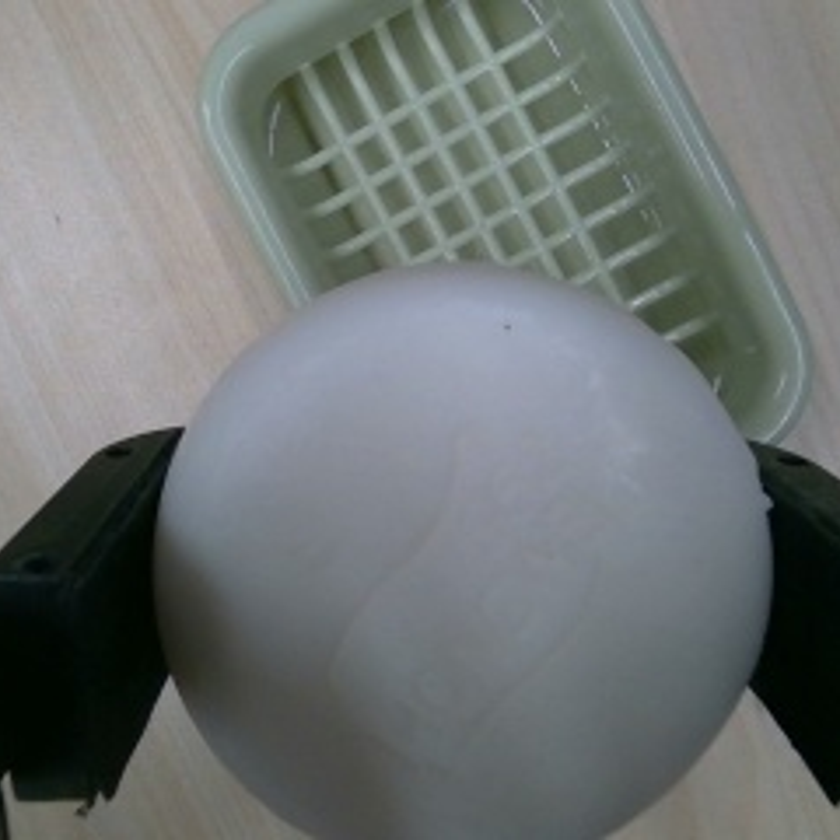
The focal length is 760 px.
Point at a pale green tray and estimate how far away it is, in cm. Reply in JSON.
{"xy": [435, 131], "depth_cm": 16.1}
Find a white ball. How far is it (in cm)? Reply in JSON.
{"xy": [463, 533], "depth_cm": 6.9}
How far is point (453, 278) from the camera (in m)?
0.07
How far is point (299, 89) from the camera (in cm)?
15.6
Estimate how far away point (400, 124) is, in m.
0.16
